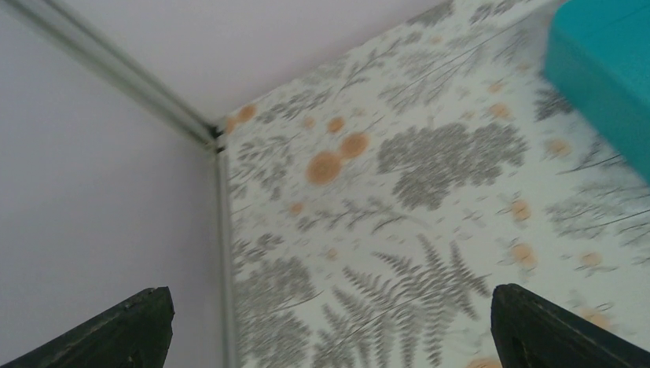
How far is pixel 391,215 from me, looking through this camera? I need it in centimetres.
31.1 cm
the depth at pixel 78,90? I need it in centimetres.
33.8 cm
Can you tell how much farther the camera is from pixel 344,131 than from pixel 382,198? I need it in centimetres.
5.3 cm
Tell me how far it is between pixel 52,266 and pixel 382,198. I need it in centimetres.
27.6 cm
What is the distance between the camera and pixel 226,250? I need it in centimetres.
39.2 cm
